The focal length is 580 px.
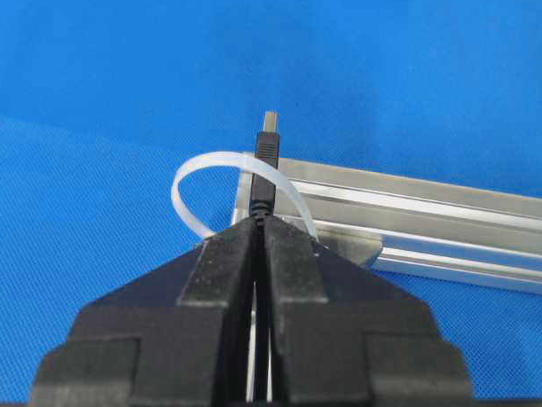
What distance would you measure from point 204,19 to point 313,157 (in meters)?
0.104

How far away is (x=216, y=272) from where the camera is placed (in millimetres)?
108

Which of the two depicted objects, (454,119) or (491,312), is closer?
(491,312)

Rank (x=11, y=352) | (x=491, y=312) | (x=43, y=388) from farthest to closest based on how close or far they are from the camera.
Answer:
(x=491, y=312), (x=11, y=352), (x=43, y=388)

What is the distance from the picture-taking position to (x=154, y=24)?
0.298 metres

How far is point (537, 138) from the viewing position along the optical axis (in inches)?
10.87

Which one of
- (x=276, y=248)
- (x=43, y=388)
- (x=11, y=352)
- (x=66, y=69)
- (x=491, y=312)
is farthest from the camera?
(x=66, y=69)

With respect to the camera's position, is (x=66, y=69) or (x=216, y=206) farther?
(x=66, y=69)

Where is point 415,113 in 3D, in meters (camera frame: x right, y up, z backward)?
(0.069, 0.043, -0.279)

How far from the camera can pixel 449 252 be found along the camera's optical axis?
214 mm

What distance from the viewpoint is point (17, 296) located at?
8.20 inches

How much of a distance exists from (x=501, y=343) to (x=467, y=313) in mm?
16

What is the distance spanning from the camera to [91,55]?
0.922ft

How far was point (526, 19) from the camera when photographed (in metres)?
0.329

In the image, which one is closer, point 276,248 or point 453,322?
point 276,248

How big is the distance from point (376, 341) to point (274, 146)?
94 mm

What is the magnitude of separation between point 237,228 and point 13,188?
0.441 feet

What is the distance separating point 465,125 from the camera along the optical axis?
0.908 ft

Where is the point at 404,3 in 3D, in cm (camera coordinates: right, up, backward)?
(7.5, 11.2, -32.7)

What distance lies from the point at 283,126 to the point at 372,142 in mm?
41

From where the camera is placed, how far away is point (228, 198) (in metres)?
0.240

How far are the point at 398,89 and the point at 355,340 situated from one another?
0.737ft

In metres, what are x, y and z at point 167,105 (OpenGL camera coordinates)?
(-0.048, 0.045, -0.267)
